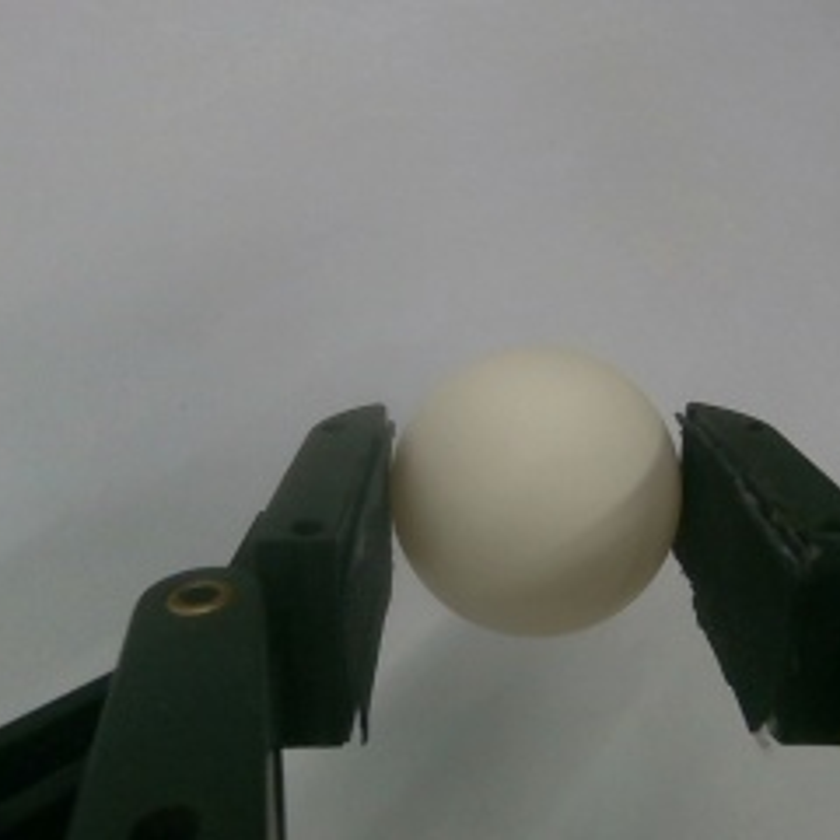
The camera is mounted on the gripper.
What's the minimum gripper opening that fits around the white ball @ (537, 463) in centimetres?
3.5 centimetres
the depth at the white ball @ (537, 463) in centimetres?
7.7 centimetres
